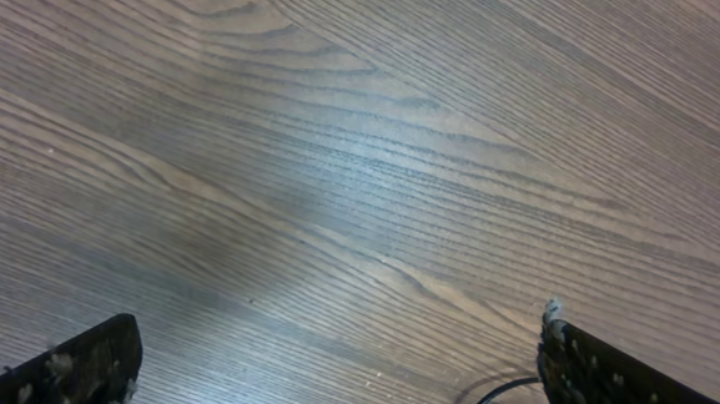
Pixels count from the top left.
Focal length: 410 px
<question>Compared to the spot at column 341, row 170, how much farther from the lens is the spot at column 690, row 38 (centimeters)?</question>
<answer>Roughly 5.9 cm.</answer>
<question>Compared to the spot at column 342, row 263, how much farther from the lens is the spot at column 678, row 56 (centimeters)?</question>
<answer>Roughly 5.2 cm.</answer>
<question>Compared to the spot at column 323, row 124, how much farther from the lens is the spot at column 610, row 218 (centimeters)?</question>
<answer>Roughly 6.3 cm.</answer>
